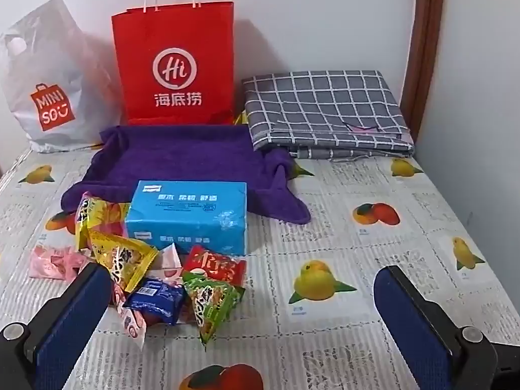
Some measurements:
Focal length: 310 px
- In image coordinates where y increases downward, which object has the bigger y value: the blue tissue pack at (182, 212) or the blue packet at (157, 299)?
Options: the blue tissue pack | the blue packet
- the blue packet
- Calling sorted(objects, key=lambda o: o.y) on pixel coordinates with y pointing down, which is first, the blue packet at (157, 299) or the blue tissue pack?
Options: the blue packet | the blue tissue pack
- the blue tissue pack
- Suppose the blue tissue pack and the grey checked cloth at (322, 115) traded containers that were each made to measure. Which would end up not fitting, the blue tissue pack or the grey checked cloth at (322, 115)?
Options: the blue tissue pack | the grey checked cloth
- the grey checked cloth
